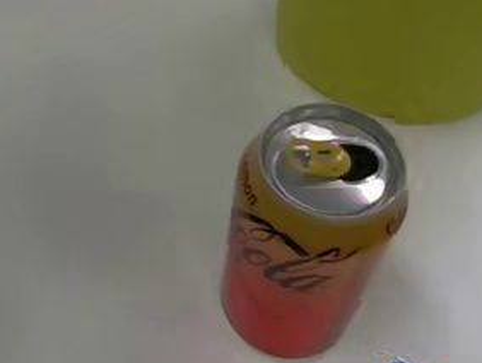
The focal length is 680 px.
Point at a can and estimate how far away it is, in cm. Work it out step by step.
Pixel: (311, 233)
Edge pixels: (234, 191), (376, 267)
Span in pixels = sqrt((376 - 234)^2 + (267 - 191)^2) = 161 px
Physical span ≈ 6.2 cm
Depth = focal length * physical span / span in pixels = 680 * 6.2 / 161 = 26.2 cm
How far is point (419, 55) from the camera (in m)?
0.37
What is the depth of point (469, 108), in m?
0.41
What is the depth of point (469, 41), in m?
0.36
